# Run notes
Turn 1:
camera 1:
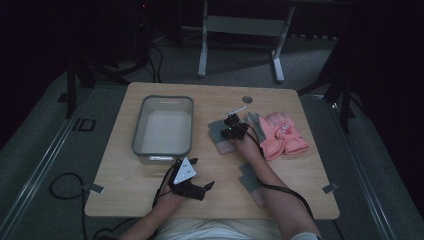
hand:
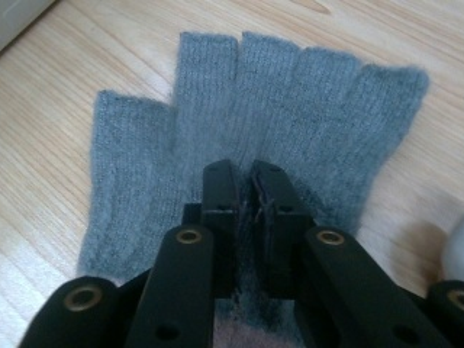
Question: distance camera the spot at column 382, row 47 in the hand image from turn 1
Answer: 14.2 centimeters.

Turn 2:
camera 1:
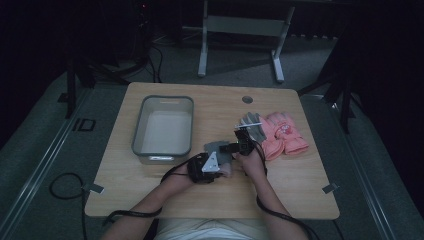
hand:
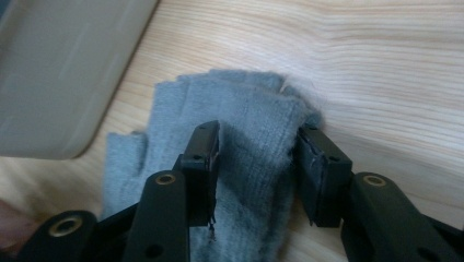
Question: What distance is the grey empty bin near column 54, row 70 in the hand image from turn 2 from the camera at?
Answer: 13.7 centimeters.

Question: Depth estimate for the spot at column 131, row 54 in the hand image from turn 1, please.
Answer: 13.8 centimeters.

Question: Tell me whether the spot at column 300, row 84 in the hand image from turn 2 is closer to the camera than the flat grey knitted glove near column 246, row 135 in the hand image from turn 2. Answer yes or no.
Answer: No.

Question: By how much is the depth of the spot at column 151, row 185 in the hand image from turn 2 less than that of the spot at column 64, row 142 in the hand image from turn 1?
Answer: 5.8 centimeters.

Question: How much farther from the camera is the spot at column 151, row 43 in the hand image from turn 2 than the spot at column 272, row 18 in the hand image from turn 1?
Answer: 3.0 centimeters.

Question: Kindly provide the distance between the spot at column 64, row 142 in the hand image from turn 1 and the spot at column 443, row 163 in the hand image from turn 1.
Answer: 15.0 centimeters.

